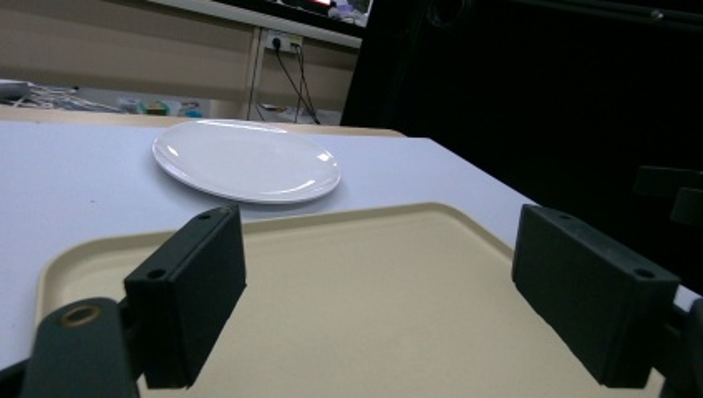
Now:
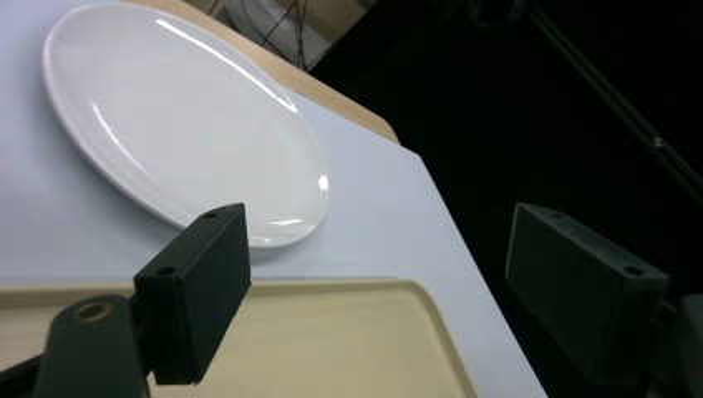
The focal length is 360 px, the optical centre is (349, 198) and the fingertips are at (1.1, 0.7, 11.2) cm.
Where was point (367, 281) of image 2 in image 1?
[387, 205]
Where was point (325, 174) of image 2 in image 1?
[335, 160]
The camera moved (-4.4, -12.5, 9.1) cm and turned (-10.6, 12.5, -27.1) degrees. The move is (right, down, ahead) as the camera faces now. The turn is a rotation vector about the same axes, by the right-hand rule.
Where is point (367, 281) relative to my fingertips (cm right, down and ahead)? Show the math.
In image 1: (387, 205)
Lens distortion: small
Corrected for the turn = (387, 205) rotated by (10.6, -12.5, 27.1) degrees = (319, 138)
Shift in y = 138 − 281 = -143 px
Pixels from centre = 138 − 198 = -60 px
Depth = (focal length × move down − pixels from centre × move ahead) / shift = (360 × (-12.5) − (-60) × 9.1) / (-143) = (-4500 − (-546)) / (-143) = -3954 / (-143) = 27.7 cm
Right of the camera = (x − centre x) × depth / focal length = (367 − 349) × 27.7 / 360 = 1.4 cm
Down from the camera = (y − centre y) × depth / focal length = (281 − 198) × 27.7 / 360 = 6.4 cm
Offset = (right, down, depth) − fingertips = (1.4, 6.4, 27.7) − (1.1, 0.7, 11.2) = (0.3, 5.7, 16.5) cm
If I closed now, would that point be between the fingertips? no
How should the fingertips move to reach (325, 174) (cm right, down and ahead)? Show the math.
In image 1: (335, 160)
Lens distortion: small
Corrected for the turn = (335, 160) rotated by (10.6, -12.5, 27.1) degrees = (292, 69)
Shift in y = 69 − 174 = -105 px
Pixels from centre = 69 − 198 = -129 px
Depth = (focal length × move down − pixels from centre × move ahead) / shift = (360 × (-12.5) − (-129) × 9.1) / (-105) = (-4500 − (-1173.9)) / (-105) = -3326.1 / (-105) = 31.7 cm
Right of the camera = (x − centre x) × depth / focal length = (325 − 349) × 31.7 / 360 = -2.1 cm
Down from the camera = (y − centre y) × depth / focal length = (174 − 198) × 31.7 / 360 = -2.1 cm
Offset = (right, down, depth) − fingertips = (-2.1, -2.1, 31.7) − (1.1, 0.7, 11.2) = (-3.2, -2.8, 20.5) cm
If I closed now, would that point be between the fingertips? no
